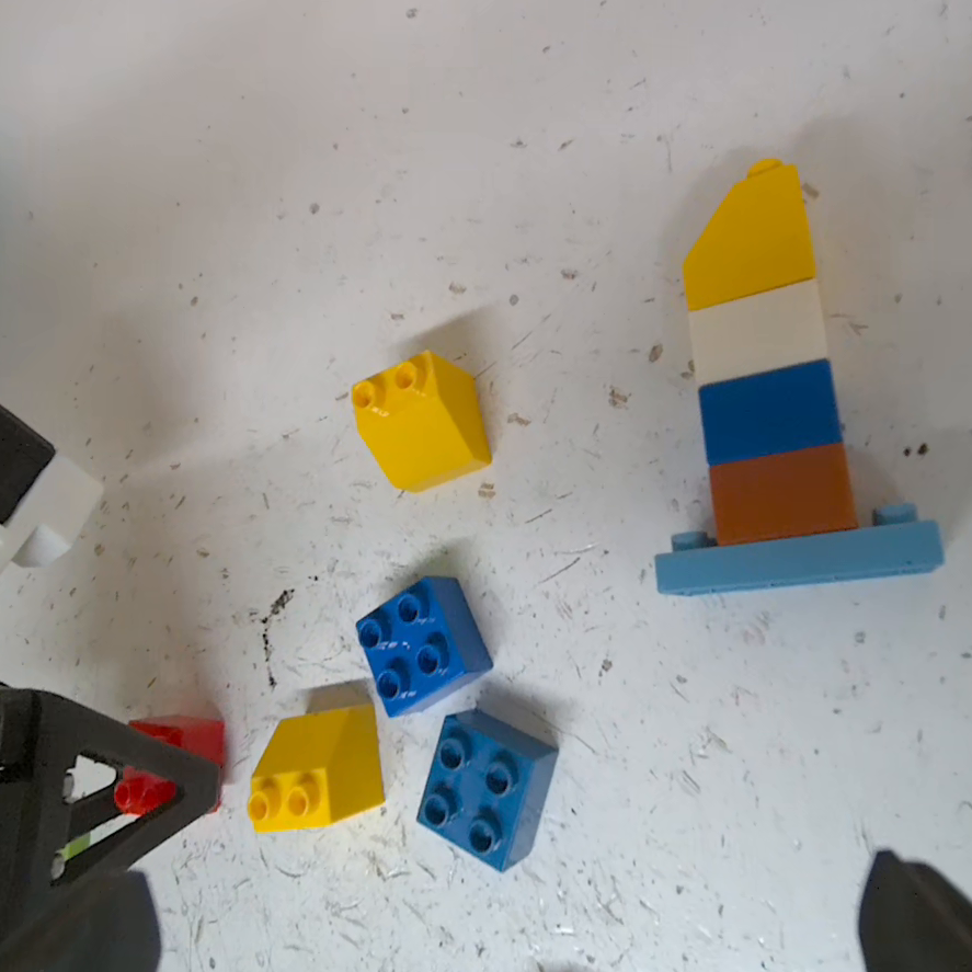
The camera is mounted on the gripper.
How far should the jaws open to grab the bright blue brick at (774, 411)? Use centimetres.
~1.9 cm
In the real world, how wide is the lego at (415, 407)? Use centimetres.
~3.9 cm
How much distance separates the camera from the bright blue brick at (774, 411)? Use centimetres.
~18.2 cm
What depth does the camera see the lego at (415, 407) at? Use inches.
~9.2 in
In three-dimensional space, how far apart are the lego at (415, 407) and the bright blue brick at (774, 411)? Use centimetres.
~10.6 cm
